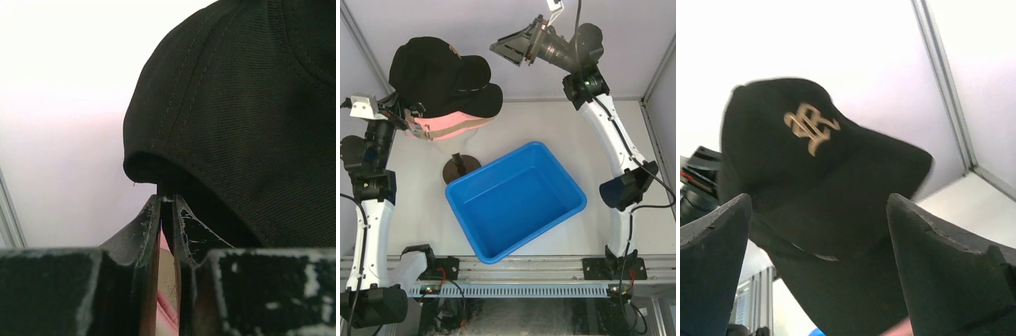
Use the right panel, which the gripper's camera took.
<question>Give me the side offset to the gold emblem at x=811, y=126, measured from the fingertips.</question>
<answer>0.3 inches to the left</answer>
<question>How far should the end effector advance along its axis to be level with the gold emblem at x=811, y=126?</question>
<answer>4.8 inches</answer>
